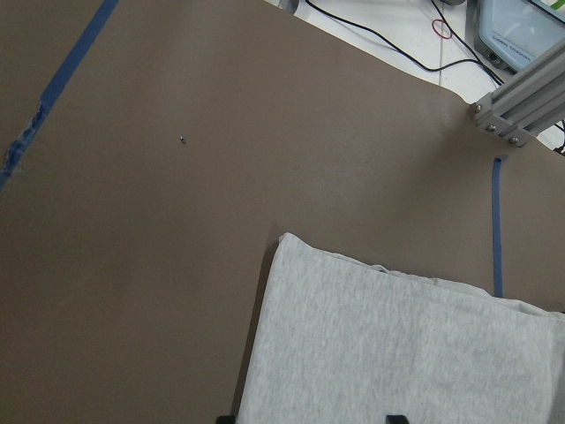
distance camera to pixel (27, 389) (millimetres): 222
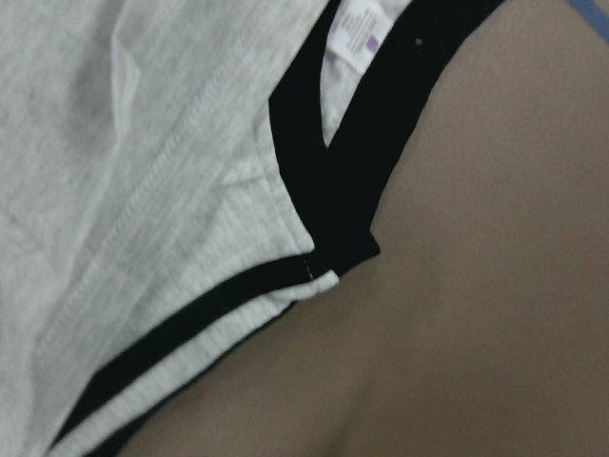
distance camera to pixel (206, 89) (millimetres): 161
